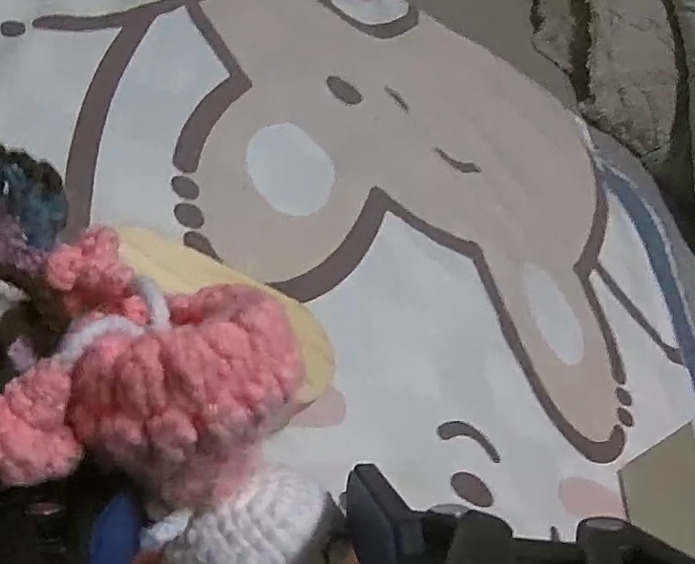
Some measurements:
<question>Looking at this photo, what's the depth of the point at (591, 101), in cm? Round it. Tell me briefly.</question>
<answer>From the viewpoint of this photo, the point at (591, 101) is 74cm away.</answer>
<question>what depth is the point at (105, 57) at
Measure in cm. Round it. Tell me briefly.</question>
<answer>The range from the camera to the point at (105, 57) is 29cm.</answer>
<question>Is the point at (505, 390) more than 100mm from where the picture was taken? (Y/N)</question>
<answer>Y</answer>
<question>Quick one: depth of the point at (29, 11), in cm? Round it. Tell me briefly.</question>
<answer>Along the camera's viewing axis, the point at (29, 11) is 29cm out.</answer>
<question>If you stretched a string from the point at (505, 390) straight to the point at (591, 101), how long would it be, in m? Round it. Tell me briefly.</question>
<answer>The real-world distance between the point at (505, 390) and the point at (591, 101) is approximately 0.52m.</answer>
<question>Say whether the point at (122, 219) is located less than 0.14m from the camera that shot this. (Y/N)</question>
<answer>N</answer>
